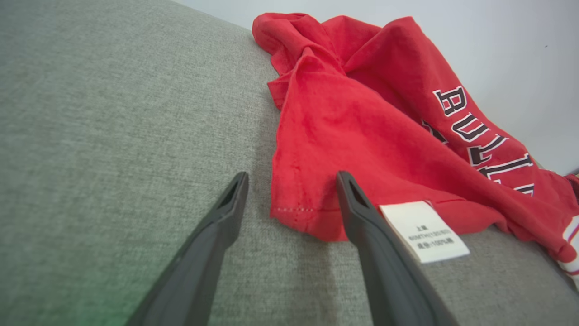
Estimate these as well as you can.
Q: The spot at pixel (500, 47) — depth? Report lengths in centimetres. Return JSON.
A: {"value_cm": 47.2}
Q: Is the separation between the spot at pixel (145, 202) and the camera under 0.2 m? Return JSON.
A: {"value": true}
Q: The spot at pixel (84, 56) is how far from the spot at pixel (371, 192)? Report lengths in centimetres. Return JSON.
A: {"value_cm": 17.0}
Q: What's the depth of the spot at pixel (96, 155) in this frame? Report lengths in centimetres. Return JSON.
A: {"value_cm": 8.5}
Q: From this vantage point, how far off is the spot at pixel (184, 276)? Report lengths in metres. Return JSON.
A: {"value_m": 0.060}
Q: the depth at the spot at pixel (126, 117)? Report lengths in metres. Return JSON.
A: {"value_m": 0.100}
